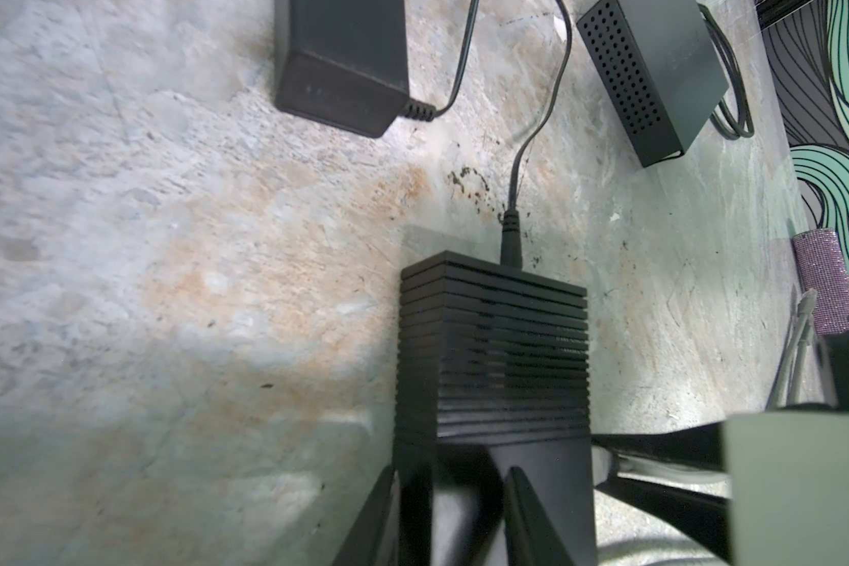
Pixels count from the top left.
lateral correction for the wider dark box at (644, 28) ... right
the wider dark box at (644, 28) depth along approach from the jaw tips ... 19.5 centimeters
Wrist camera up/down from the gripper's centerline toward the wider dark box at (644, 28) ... up
